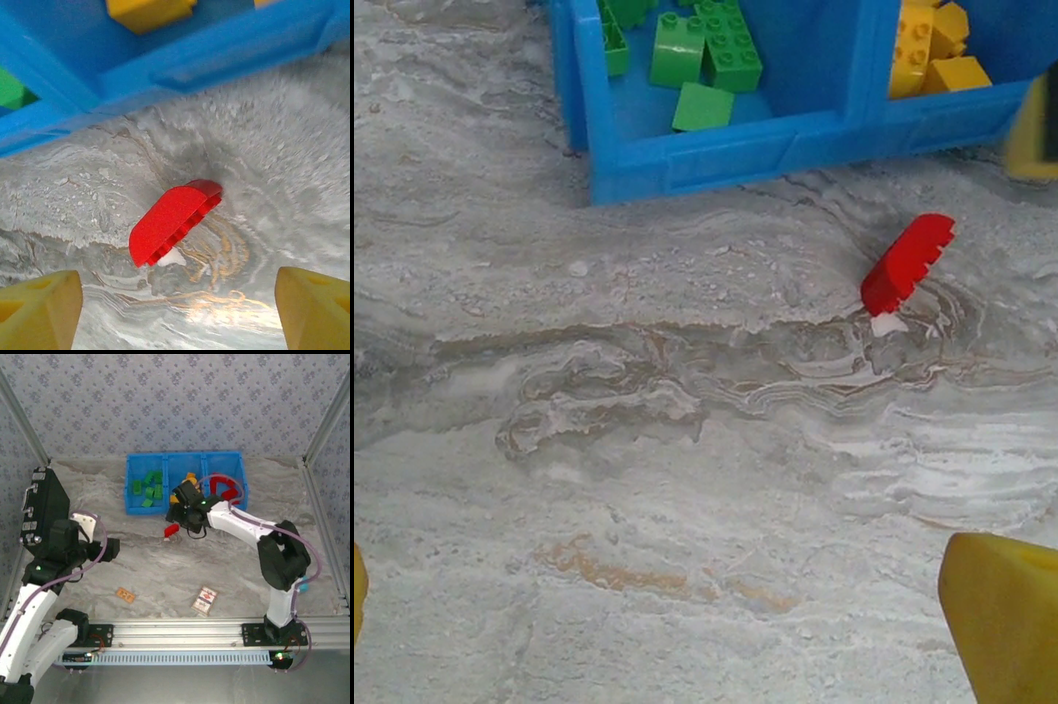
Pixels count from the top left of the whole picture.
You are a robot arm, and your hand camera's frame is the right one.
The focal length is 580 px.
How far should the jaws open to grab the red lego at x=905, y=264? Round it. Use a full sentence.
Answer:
For the red lego at x=905, y=264, the width is 2 centimetres.
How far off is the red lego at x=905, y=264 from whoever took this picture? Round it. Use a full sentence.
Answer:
In this image, the depth of the red lego at x=905, y=264 is roughly 31 centimetres.
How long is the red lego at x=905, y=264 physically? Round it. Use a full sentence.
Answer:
In real life, the red lego at x=905, y=264 is about 7 centimetres long.
